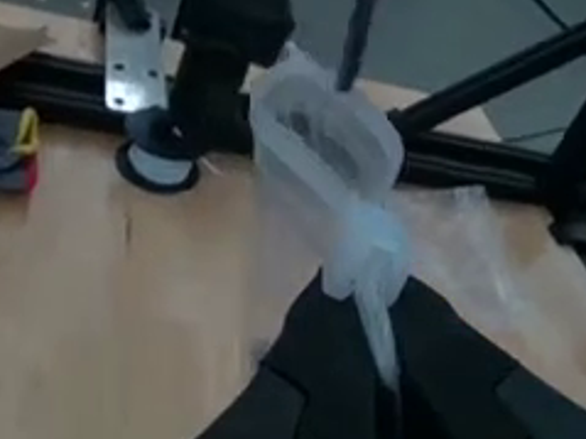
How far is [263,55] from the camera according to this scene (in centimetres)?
59.7

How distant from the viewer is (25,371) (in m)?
0.445

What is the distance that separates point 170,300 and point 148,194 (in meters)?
0.107

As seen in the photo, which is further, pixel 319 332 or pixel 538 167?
pixel 538 167

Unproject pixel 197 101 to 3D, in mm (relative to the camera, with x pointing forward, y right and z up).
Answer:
(626, -76, 94)

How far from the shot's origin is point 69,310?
1.599 feet

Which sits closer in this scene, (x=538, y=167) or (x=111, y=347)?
(x=111, y=347)

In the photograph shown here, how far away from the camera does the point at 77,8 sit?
224.9 centimetres

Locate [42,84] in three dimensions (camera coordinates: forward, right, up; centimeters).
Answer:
(63.8, -20.3, 11.0)

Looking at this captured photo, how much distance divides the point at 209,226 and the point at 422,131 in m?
0.224

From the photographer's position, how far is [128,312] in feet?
1.649

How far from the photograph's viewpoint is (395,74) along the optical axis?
8.795ft

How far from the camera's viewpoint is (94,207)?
56.7 cm

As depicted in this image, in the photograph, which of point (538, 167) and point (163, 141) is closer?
point (163, 141)

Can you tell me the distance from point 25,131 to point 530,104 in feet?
8.578

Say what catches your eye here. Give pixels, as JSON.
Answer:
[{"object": "bag", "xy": [334, 175]}]

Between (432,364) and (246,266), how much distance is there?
0.498 metres

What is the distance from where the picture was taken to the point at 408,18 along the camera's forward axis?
313.0cm
